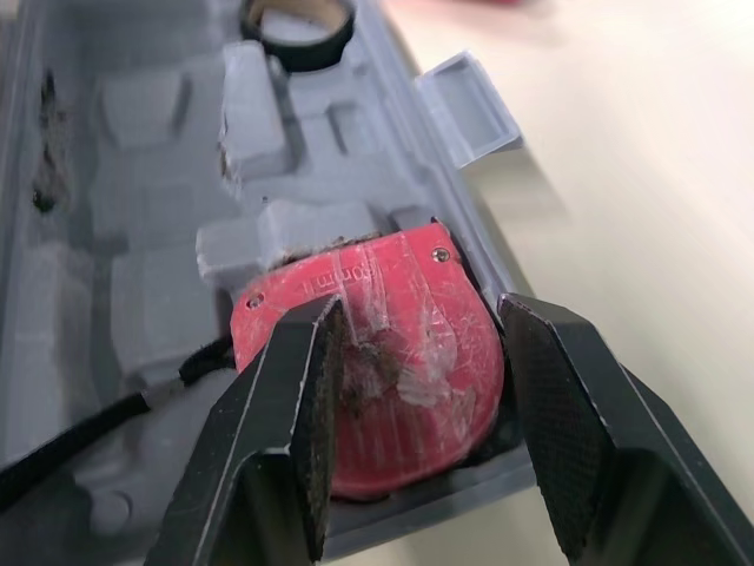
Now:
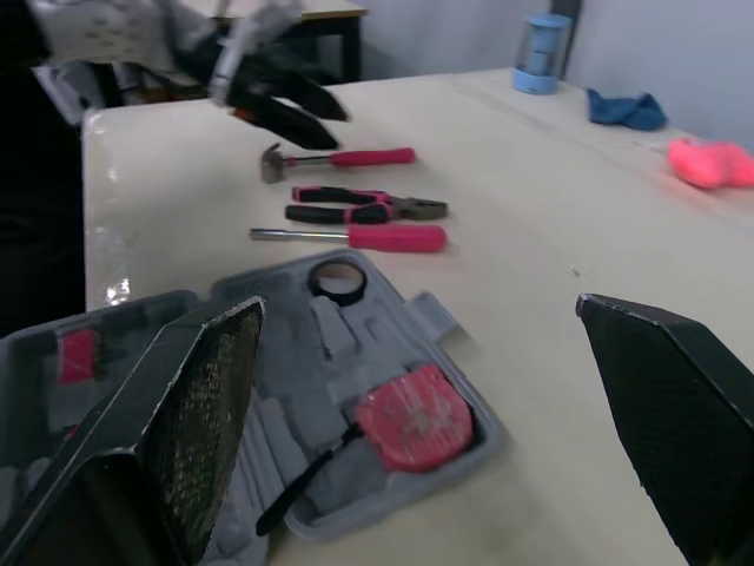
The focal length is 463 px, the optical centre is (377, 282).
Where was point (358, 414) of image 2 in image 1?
[236, 318]
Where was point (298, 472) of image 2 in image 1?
[58, 433]
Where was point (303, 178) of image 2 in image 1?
out of view
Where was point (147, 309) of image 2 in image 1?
out of view
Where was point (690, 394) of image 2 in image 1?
on the gripper
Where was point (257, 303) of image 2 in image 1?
on the gripper
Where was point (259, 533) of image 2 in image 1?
out of view
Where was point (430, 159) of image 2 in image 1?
out of view
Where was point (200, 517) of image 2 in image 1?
on the gripper
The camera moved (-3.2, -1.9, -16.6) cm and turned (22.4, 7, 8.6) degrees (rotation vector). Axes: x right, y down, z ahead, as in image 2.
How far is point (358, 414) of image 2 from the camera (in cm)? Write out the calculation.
In image 1: (236, 318)
Lens distortion: small
Corrected for the turn = (236, 318) rotated by (-22.4, -7, -8.6) degrees = (171, 554)
Disparity in x = 171 - 358 = -187 px
Pixels from centre = 171 - 377 = -206 px
Depth = (focal length · move right - pixels from centre · move ahead) / disparity = (463 · (-3.2) - (-206) · (-16.6)) / (-187) = (-1481.6 - 3419.6) / (-187) = -4901.2 / (-187) = 26.2 cm
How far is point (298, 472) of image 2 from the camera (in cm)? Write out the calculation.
In image 1: (58, 433)
Lens distortion: small
Corrected for the turn = (58, 433) rotated by (-22.4, -7, -8.6) degrees = (-96, 794)
Disparity in x = -96 - 298 = -394 px
Pixels from centre = -96 - 377 = -473 px
Depth = (focal length · move right - pixels from centre · move ahead) / disparity = (463 · (-3.2) - (-473) · (-16.6)) / (-394) = (-1481.6 - 7851.8) / (-394) = -9333.4 / (-394) = 23.7 cm
